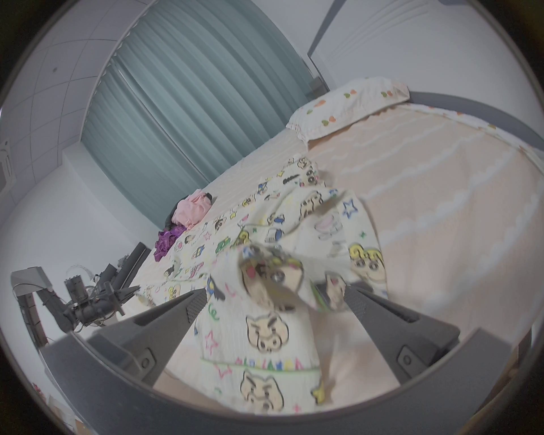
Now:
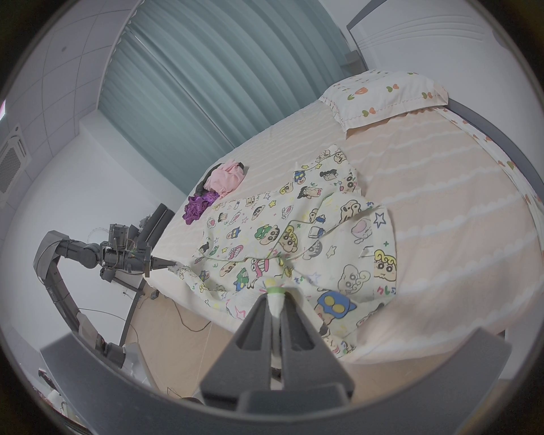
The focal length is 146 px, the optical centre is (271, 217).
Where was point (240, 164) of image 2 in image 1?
[207, 194]
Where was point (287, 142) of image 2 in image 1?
[254, 168]
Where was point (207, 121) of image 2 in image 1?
[183, 157]
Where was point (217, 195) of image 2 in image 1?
[184, 228]
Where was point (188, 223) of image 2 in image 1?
[157, 259]
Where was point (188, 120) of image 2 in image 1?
[165, 156]
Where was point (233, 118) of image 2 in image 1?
[207, 154]
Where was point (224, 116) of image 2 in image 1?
[199, 152]
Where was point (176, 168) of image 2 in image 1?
[154, 205]
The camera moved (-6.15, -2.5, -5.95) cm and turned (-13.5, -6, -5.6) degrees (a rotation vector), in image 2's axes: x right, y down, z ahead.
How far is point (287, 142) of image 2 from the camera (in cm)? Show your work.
In image 1: (254, 168)
Lens distortion: too large to triangulate
Estimated depth ≈ 67.3 cm
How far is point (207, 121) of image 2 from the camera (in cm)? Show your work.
In image 1: (183, 157)
Lens distortion: too large to triangulate
Estimated depth ≈ 151.2 cm
